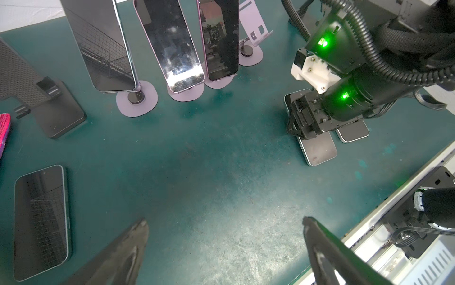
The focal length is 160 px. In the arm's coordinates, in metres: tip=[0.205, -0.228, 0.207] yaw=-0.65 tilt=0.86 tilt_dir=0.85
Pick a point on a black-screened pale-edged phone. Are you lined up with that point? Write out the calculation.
Black-screened pale-edged phone: at (41, 220)
Where the gripper would land if it went straight down: (213, 215)
Error right in the picture: about -0.271 m
Error up in the picture: about -0.005 m
Picture right, in the arm's axes = (cos(yaw), sin(yaw)) = (cos(-0.65), sin(-0.65)) = (0.796, -0.605)
Picture up, in the arm's axes = (-sin(yaw), cos(yaw)) = (0.605, 0.796)
Move = error right * picture right + error up * picture up = -0.271 * (0.796, -0.605) + (-0.005) * (0.605, 0.796) = (-0.219, 0.160) m
Goal = tip + move = (0.205, -0.228) + (-0.219, 0.160) = (-0.014, -0.068) m
Distance to move = sqrt((-0.219)^2 + 0.160^2) = 0.271 m
Lined up (within 0.02 m)? 0.271 >= 0.02, so no
